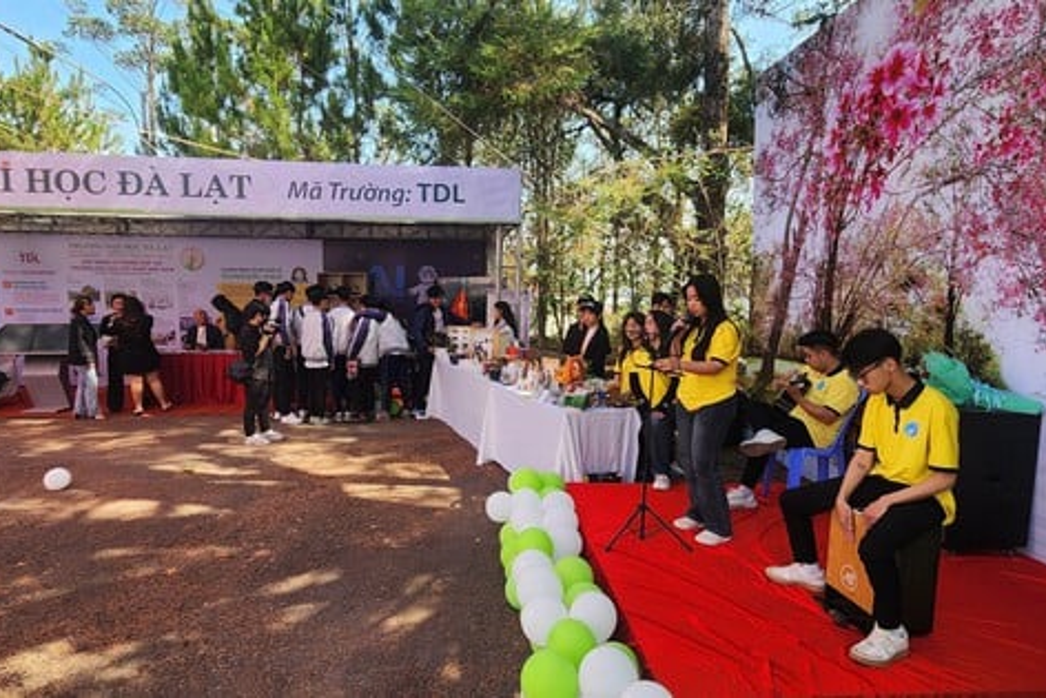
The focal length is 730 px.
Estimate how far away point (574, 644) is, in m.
2.38
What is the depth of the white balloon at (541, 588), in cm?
282.1
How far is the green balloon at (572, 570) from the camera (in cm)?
300.6
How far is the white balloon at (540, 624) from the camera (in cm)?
260.0
